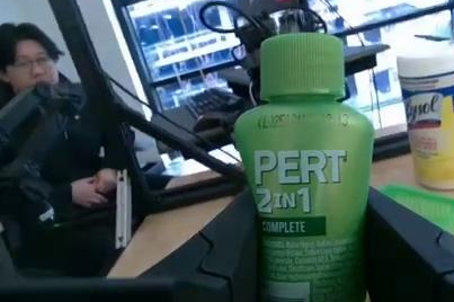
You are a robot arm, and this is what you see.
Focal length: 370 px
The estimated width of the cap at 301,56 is 2 centimetres.
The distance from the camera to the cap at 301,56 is 9 centimetres.
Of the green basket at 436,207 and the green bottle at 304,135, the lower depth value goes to the green bottle.
